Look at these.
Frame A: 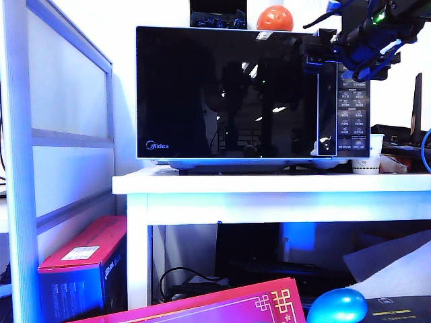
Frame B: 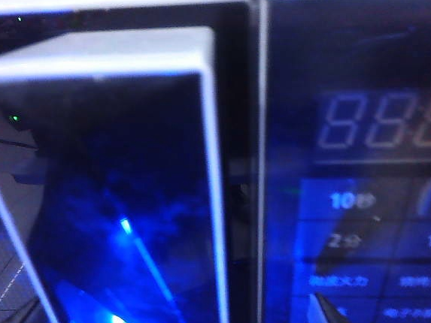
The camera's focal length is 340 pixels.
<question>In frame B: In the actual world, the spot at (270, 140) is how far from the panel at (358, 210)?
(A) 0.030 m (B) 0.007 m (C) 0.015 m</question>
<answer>(A) 0.030 m</answer>
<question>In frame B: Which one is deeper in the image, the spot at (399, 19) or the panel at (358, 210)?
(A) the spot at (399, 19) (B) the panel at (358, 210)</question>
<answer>(B) the panel at (358, 210)</answer>
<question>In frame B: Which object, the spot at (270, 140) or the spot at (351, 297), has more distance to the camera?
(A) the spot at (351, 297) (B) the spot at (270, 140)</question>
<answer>(A) the spot at (351, 297)</answer>
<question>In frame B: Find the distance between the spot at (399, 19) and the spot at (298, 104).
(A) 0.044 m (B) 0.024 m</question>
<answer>(B) 0.024 m</answer>
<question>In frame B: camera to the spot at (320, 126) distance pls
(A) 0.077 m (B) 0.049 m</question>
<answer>(A) 0.077 m</answer>
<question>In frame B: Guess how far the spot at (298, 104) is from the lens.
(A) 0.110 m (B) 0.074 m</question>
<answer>(B) 0.074 m</answer>
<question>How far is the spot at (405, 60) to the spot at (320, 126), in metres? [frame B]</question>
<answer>0.020 m</answer>
